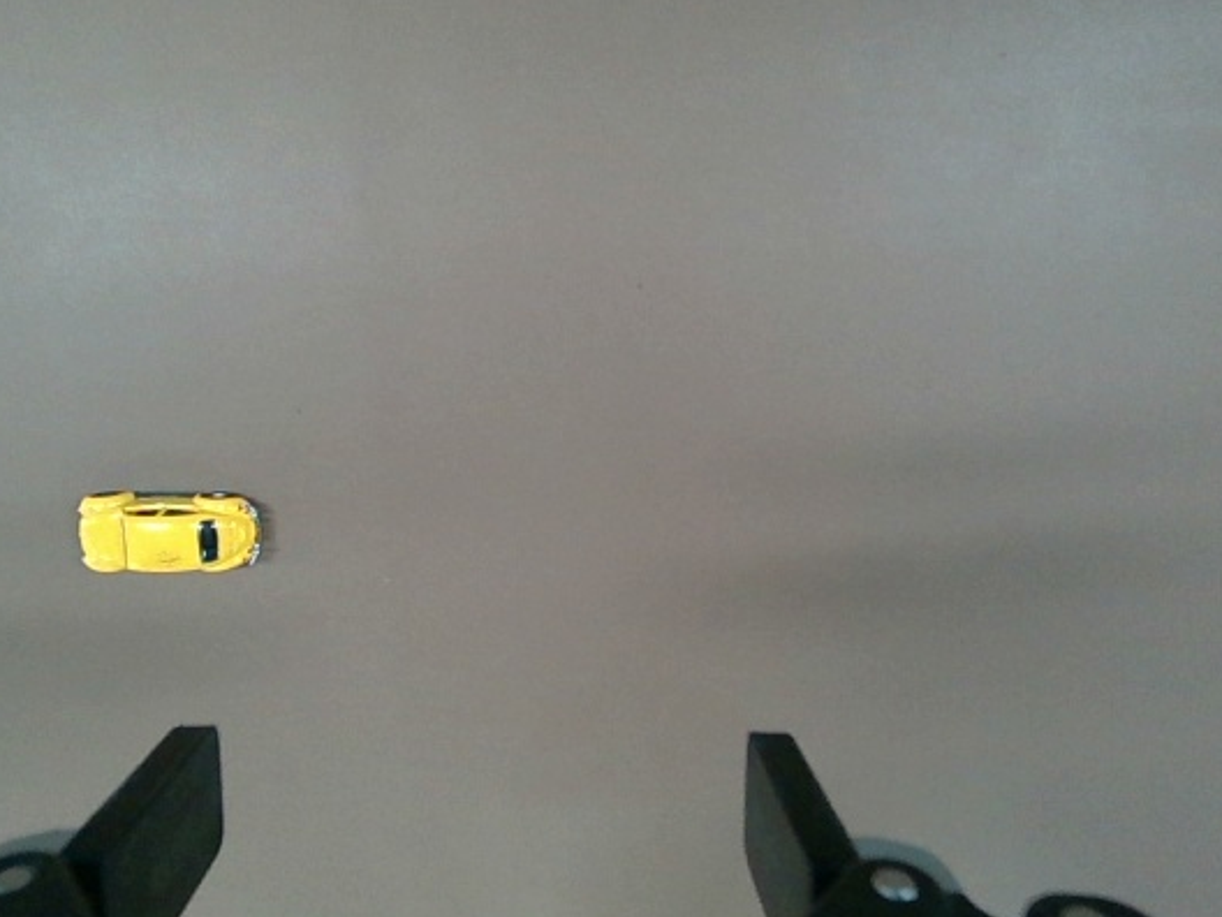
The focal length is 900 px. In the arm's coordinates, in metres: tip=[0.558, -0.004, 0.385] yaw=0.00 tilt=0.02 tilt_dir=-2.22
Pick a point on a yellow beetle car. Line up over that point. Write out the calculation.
Yellow beetle car: at (207, 531)
Spot straight below the gripper: (533, 440)
Gap right in the picture ≈ -0.190 m
Gap up in the picture ≈ -0.046 m
Picture right, in the arm's axes = (cos(yaw), sin(yaw)) = (cos(0.00), sin(0.00)) = (1.000, 0.000)
Picture up, in the arm's axes = (-sin(yaw), cos(yaw)) = (0.000, 1.000)
Move = gap right × picture right + gap up × picture up = -0.190 × (1.000, 0.000) + (-0.046) × (0.000, 1.000) = (-0.190, -0.046) m
New position = tip + move = (0.558, -0.004) + (-0.190, -0.046) = (0.368, -0.050) m
Length of the move = √((-0.190)² + (-0.046)²) = 0.195 m
Lined up before moving (within 0.02 m)? 0.195 ≥ 0.02, so no
